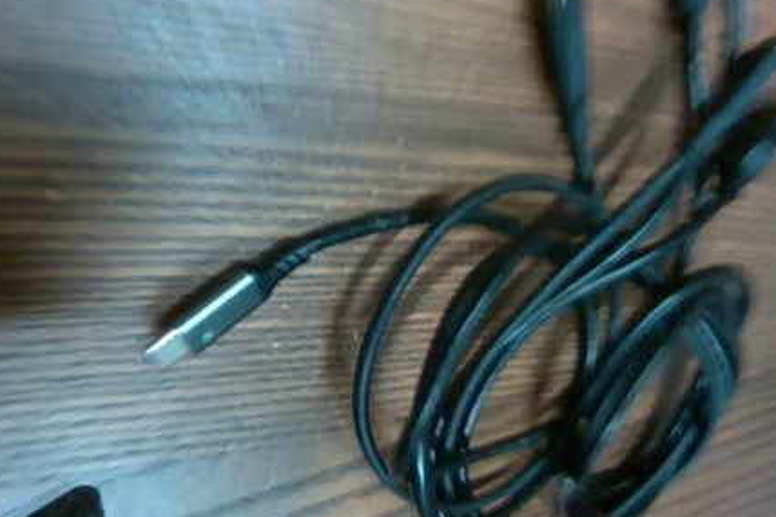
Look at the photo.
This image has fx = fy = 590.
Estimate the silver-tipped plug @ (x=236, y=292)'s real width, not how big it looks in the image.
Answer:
1.2 cm.
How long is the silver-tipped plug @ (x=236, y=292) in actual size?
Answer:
3.3 cm.
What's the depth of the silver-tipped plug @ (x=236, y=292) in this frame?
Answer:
14.1 cm.
